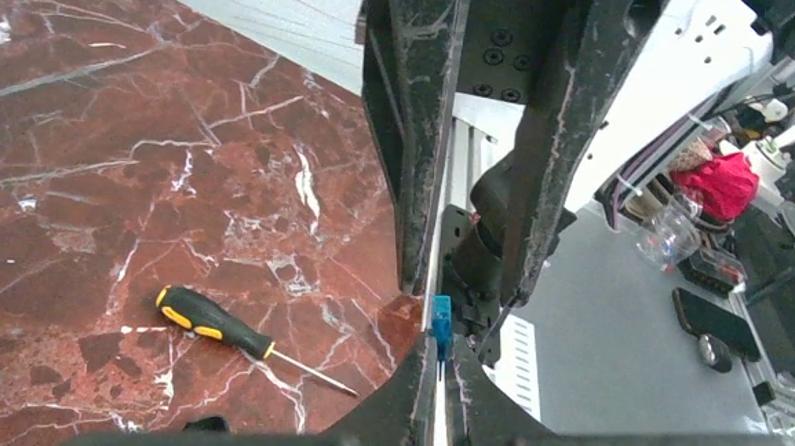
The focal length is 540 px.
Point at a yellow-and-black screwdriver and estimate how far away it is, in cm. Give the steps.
Pixel: (182, 304)
Edge pixels: (159, 294), (357, 393)
Size in pixels = √((357 − 159)² + (393 − 294)²) = 221 px
True size ≈ 15.7 cm
Distance from the camera = focal length × true size / size in pixels = 540 × 15.7 / 221 = 38.4 cm
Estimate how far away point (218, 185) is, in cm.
47.4
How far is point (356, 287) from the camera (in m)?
0.482
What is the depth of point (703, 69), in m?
0.401
